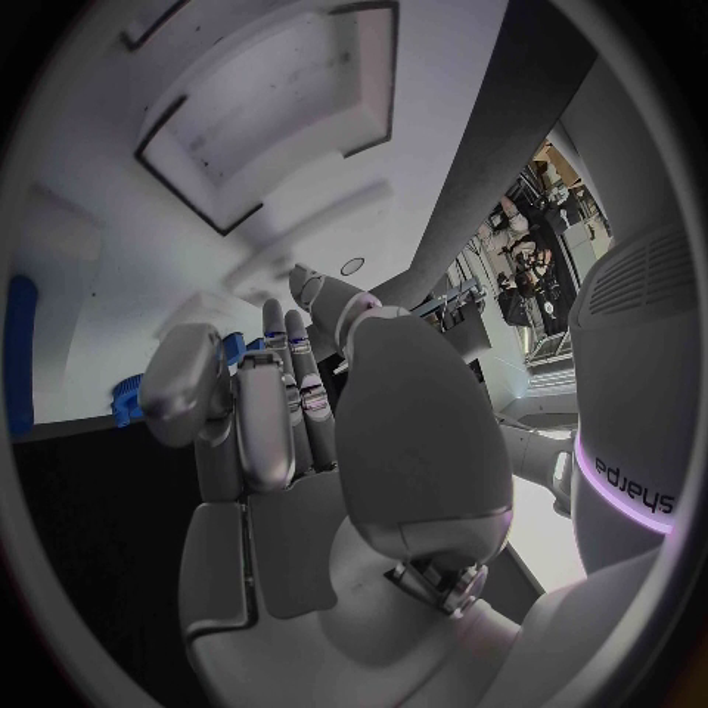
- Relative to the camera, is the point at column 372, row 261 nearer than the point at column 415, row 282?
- yes
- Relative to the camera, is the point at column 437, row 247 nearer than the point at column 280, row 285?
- no
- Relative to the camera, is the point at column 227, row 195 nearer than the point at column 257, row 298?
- yes
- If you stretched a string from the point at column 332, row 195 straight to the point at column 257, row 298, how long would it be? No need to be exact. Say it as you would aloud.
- eight centimetres
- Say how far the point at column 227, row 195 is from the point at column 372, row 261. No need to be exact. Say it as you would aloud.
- fifteen centimetres
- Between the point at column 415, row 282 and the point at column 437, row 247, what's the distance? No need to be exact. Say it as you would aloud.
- eleven centimetres
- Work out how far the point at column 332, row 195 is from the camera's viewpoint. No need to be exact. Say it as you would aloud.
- nine centimetres
